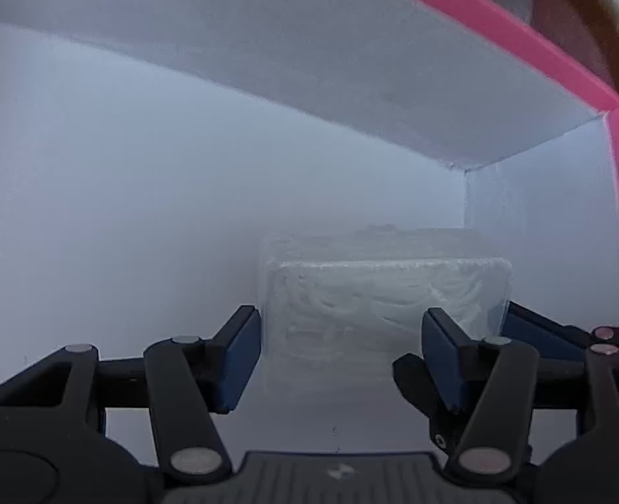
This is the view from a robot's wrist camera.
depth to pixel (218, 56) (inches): 7.3
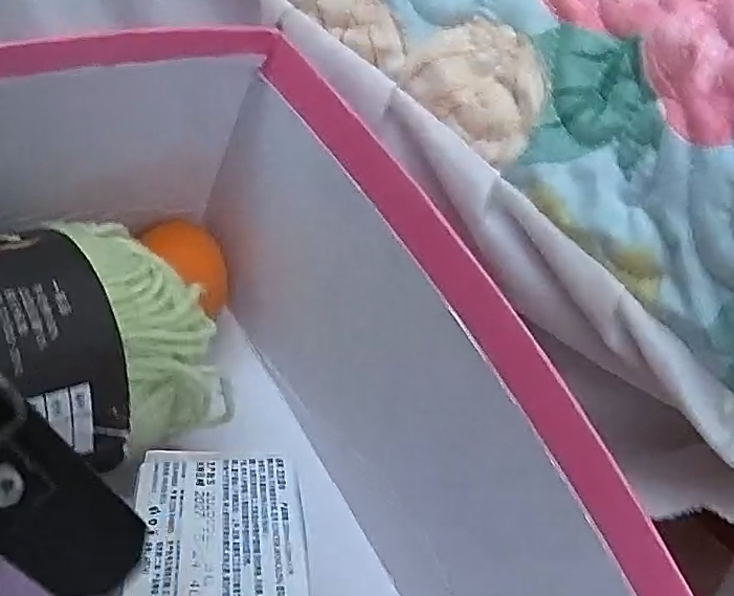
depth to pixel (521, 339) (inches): 7.5
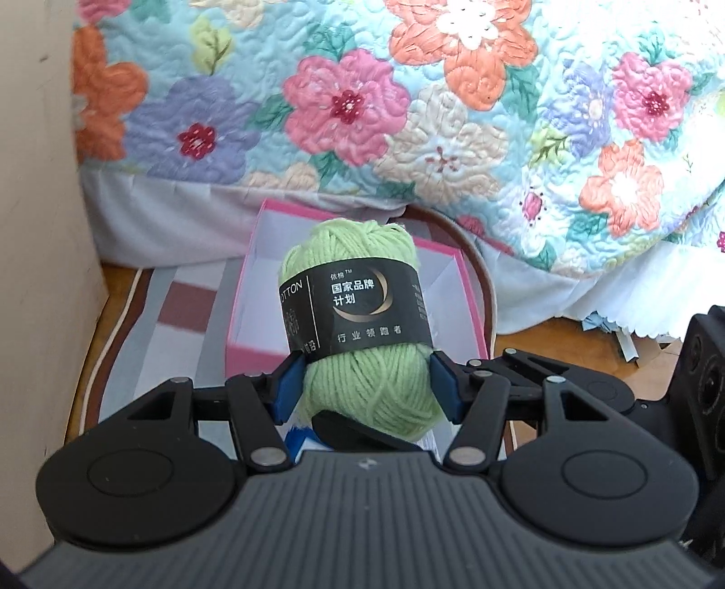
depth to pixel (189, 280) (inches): 16.3
